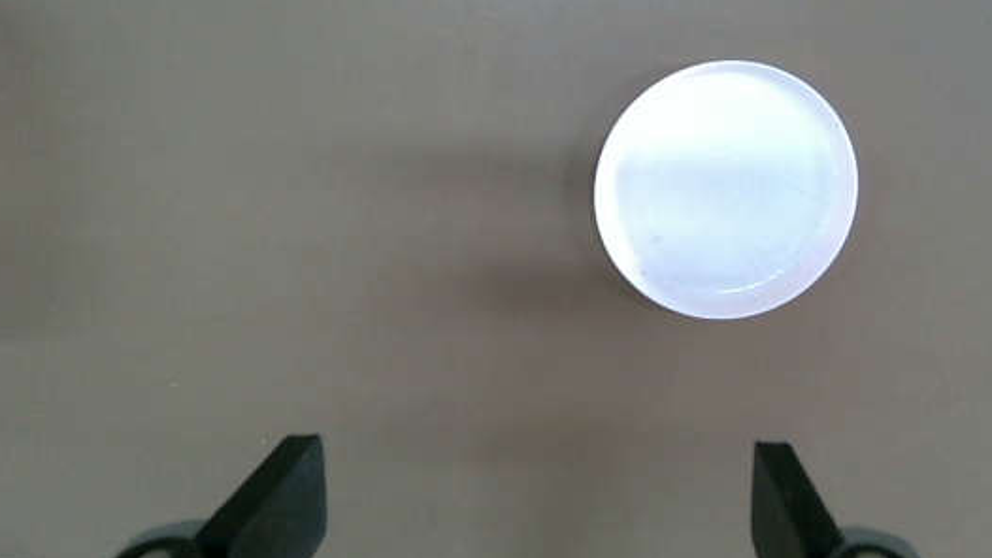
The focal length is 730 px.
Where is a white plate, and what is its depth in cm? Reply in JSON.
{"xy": [725, 193], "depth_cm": 52.1}
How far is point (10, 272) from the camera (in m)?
0.52
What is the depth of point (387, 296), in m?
0.53
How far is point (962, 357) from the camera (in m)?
0.56
